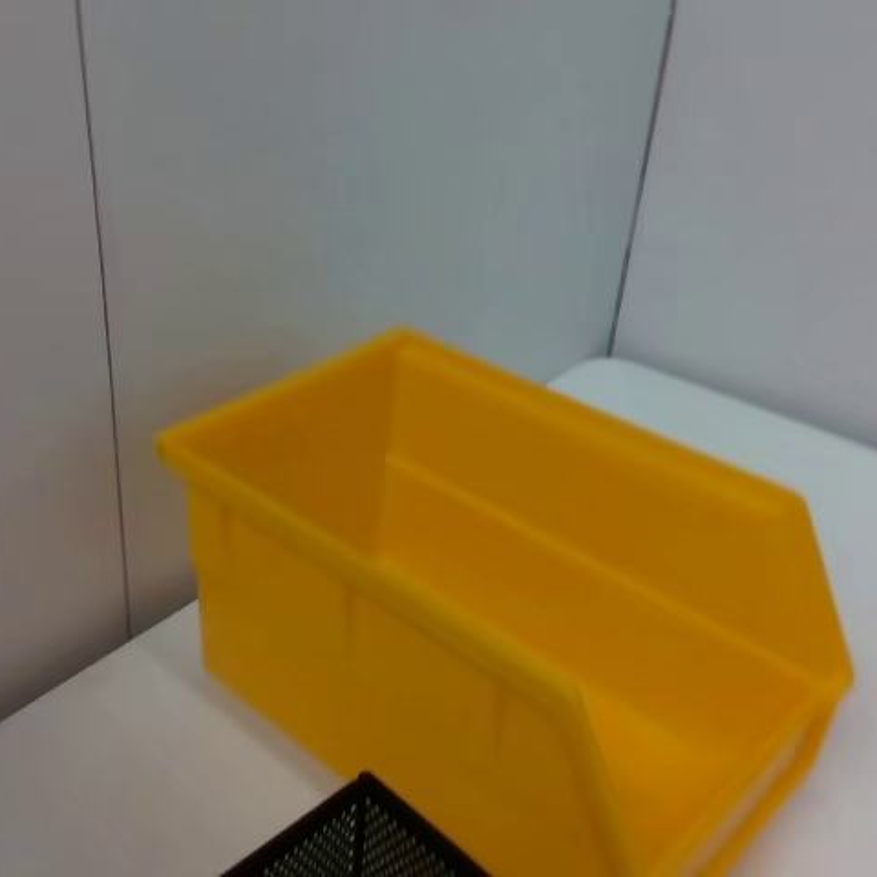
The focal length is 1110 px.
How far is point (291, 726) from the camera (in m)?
0.434
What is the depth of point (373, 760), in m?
0.399
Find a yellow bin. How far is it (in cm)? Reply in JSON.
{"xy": [512, 603], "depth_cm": 48.0}
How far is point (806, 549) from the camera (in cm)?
38.4
